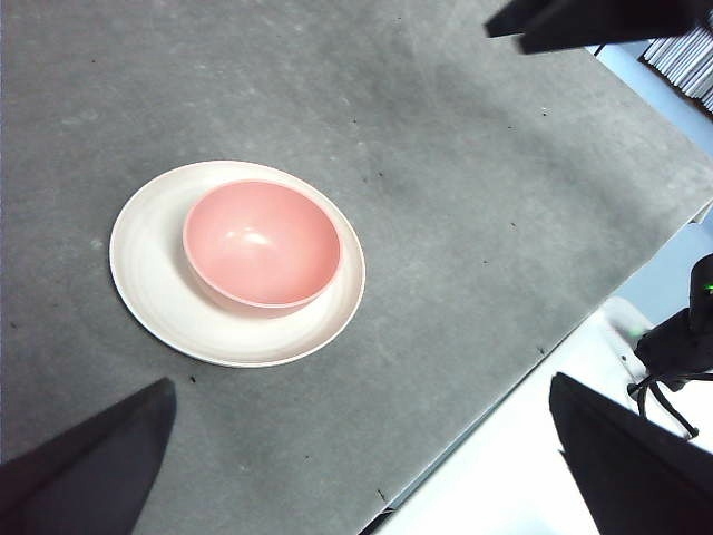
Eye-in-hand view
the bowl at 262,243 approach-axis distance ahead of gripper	31.9 centimetres
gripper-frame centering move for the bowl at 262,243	left 9.1 centimetres / down 6.4 centimetres
